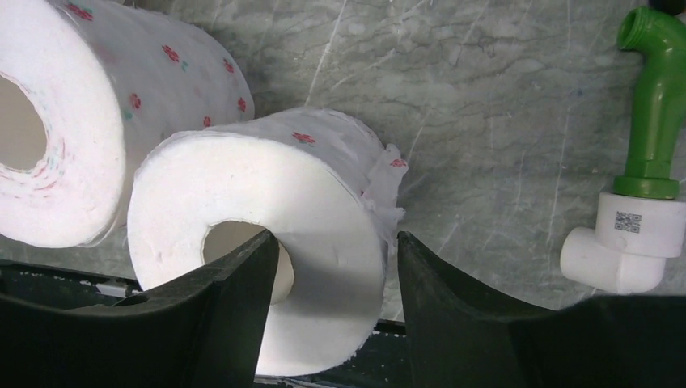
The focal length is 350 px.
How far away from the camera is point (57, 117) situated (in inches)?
5.30

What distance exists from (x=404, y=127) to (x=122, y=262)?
0.868 feet

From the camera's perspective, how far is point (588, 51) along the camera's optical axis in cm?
19.5

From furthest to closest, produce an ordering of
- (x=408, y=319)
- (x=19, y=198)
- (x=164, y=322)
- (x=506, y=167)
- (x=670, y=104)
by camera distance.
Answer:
1. (x=506, y=167)
2. (x=670, y=104)
3. (x=19, y=198)
4. (x=408, y=319)
5. (x=164, y=322)

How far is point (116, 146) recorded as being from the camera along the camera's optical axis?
134 millimetres

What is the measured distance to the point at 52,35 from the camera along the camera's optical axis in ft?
0.410

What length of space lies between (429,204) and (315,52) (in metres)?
0.124

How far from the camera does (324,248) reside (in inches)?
5.17

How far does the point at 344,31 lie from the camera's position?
0.215 meters

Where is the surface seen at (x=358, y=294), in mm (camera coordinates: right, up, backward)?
(4, -39, -135)

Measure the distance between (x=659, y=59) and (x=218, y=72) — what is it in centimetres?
23.4

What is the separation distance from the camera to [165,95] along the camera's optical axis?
155mm

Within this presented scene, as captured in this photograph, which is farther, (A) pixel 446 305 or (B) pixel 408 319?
(B) pixel 408 319

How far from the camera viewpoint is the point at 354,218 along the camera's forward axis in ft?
0.412

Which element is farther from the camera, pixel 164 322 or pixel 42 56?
pixel 42 56

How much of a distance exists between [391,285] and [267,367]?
0.420ft

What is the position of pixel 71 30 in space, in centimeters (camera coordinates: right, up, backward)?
(-9.9, 5.8, -12.4)

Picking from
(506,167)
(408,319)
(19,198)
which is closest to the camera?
(408,319)

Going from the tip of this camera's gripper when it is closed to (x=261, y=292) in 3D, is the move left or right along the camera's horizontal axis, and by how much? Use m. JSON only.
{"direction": "left", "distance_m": 0.025}

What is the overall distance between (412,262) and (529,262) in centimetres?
16.6

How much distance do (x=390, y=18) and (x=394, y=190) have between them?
0.374 feet

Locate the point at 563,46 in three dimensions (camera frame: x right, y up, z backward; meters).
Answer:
(0.121, 0.083, -0.197)

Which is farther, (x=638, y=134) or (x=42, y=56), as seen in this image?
(x=638, y=134)

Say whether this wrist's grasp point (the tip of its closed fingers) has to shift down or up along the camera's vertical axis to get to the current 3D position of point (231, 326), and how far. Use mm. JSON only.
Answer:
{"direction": "down", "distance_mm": 17}

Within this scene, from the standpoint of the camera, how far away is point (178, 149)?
129 mm

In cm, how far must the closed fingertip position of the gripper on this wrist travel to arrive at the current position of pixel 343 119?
7.6

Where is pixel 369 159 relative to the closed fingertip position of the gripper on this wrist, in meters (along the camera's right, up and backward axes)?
(0.015, 0.034, -0.015)
